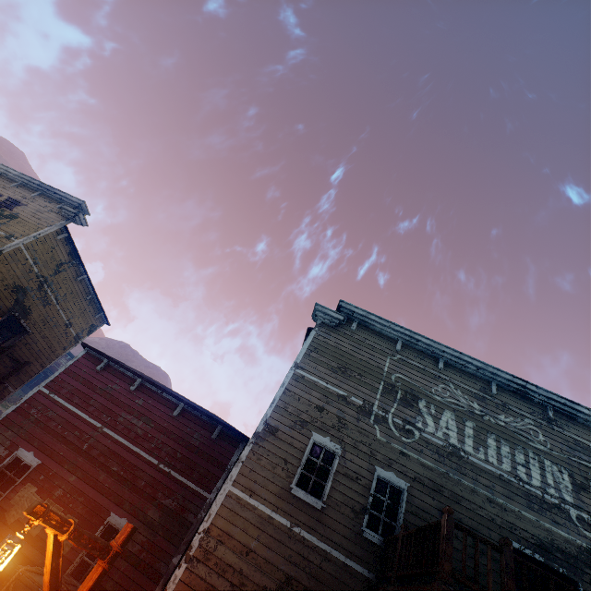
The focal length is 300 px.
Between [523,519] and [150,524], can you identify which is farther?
[150,524]

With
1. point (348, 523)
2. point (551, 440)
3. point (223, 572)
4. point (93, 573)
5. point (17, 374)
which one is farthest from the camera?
point (17, 374)

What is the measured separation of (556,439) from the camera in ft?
33.1

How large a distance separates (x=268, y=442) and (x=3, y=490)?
8.79 m

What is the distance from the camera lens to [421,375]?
11.1 m

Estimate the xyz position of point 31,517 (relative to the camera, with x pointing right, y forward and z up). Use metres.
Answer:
(-3.18, 3.56, -2.68)

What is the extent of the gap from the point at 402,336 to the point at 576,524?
23.0 ft

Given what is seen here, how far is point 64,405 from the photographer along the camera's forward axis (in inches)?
436

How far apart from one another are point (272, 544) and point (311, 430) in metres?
2.85

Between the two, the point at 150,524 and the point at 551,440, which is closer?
the point at 150,524

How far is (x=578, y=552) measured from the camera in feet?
25.7

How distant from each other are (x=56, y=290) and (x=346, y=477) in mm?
17852

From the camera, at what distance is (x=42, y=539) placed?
8500 mm

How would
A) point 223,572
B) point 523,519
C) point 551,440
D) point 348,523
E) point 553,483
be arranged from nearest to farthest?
point 223,572 < point 348,523 < point 523,519 < point 553,483 < point 551,440

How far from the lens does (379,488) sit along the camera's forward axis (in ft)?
42.9

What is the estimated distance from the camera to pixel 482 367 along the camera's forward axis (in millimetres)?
11422

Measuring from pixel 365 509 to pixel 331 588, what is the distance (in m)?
1.81

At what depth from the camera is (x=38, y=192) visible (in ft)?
55.1

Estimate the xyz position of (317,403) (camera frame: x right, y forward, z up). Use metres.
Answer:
(0.71, 9.63, -3.51)

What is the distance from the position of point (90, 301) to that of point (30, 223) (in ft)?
18.6

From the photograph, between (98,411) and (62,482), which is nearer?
(62,482)

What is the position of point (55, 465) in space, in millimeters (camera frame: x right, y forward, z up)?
(-7913, 9758, -5626)

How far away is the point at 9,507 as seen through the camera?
8.87m
